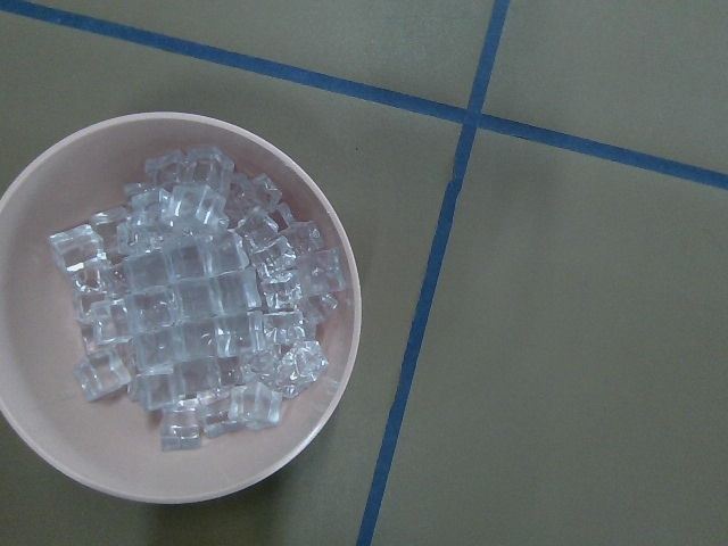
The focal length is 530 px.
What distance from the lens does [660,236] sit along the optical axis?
36.1 cm

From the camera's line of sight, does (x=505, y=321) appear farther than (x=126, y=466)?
Yes

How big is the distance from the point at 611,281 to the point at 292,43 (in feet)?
0.893

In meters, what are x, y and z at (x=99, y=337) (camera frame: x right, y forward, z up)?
(-0.162, 0.320, -0.040)

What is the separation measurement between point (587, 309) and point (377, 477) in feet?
0.613

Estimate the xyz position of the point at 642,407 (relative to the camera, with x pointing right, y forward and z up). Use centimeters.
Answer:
(19.3, 36.6, -9.5)

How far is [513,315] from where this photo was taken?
1.193 feet

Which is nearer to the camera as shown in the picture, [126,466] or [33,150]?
[126,466]

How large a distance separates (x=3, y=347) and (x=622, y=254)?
38.3cm

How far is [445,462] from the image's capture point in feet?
1.208

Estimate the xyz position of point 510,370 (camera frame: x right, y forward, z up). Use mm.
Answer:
(100, 365, -69)

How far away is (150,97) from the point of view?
1.181 feet

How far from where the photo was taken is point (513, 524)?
370 millimetres

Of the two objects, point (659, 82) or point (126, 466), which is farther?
point (659, 82)

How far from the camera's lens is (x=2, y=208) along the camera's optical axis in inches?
10.50

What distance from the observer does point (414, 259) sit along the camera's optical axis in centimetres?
36.3

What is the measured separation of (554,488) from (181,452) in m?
0.252

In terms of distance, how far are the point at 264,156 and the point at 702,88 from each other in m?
0.301

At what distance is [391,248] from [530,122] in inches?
5.03

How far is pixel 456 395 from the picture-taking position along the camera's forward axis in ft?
1.201

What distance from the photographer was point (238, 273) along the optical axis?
30.3 centimetres
